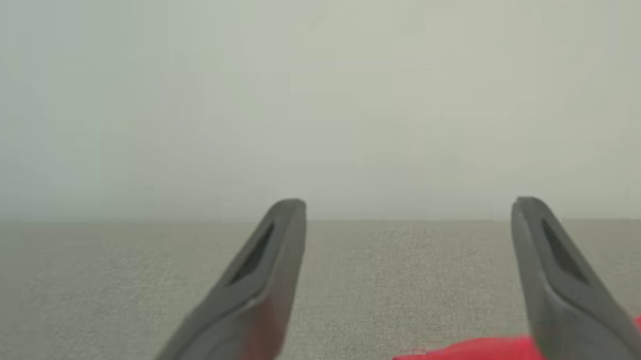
camera range to the point at (612, 182): 57.7 cm
camera-to-point at (156, 194) distance: 66.6 cm
the point at (550, 24) z-depth: 50.2 cm
